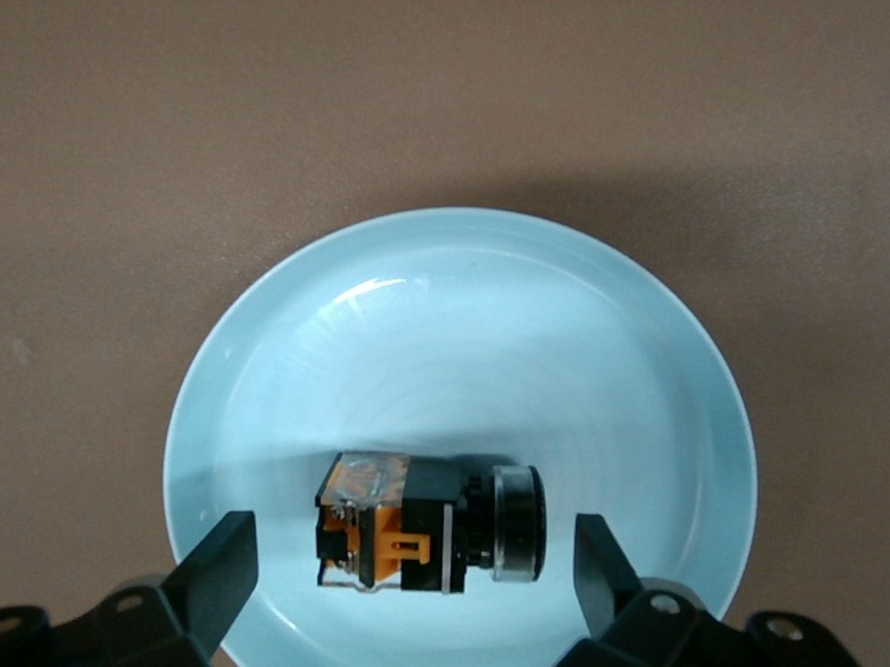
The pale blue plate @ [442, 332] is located 0.07 m from the end effector's fingertips.
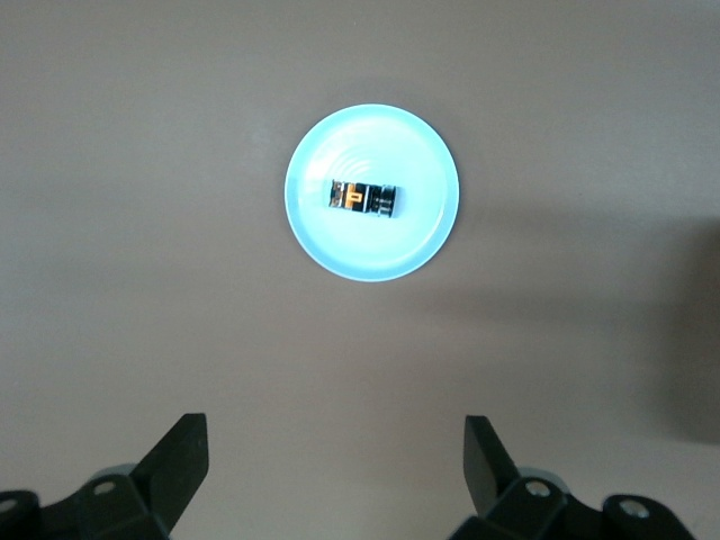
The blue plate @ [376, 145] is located 0.36 m from the end effector's fingertips.
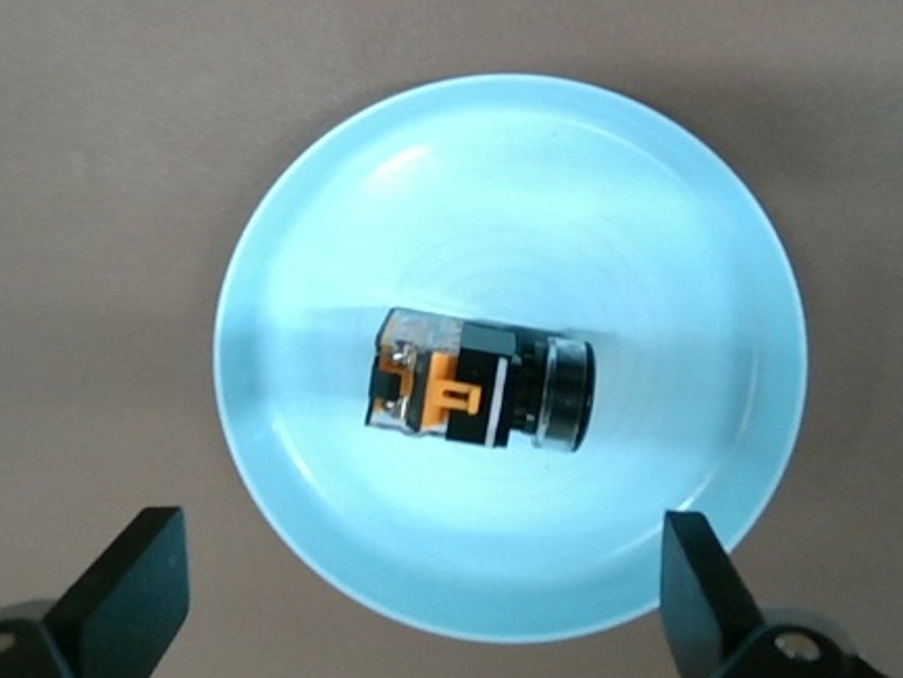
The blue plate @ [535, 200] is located 0.12 m from the end effector's fingertips.
